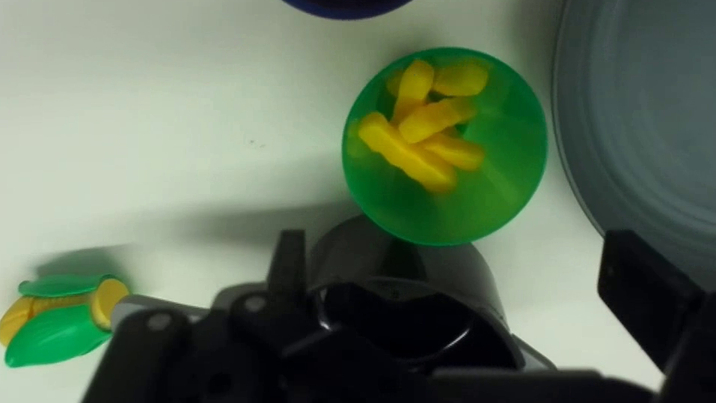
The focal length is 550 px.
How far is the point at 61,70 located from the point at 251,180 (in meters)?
0.111

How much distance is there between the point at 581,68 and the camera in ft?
0.866

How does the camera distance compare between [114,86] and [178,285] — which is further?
[178,285]

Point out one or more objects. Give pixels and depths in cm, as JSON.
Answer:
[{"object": "green cup", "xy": [510, 138], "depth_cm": 22.0}, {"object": "table", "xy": [125, 102], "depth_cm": 27.8}, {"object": "pot", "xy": [473, 270], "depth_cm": 25.7}]

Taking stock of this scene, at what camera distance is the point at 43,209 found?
0.301 m

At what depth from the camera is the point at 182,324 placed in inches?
4.28

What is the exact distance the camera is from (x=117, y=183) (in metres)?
0.295

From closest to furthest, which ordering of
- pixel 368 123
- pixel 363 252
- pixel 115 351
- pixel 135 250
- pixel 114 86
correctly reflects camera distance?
pixel 115 351, pixel 368 123, pixel 363 252, pixel 114 86, pixel 135 250

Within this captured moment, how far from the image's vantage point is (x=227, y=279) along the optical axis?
316mm

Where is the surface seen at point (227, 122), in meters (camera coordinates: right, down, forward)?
(-0.068, -0.041, 0.281)

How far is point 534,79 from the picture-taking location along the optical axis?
270mm

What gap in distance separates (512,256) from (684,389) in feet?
0.741

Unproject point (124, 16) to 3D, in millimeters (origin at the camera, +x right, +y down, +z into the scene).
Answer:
(-115, -91, 263)

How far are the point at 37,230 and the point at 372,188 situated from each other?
0.666ft

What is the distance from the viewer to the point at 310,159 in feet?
0.945

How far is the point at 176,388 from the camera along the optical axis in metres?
0.101

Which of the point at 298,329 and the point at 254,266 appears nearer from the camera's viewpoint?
the point at 298,329
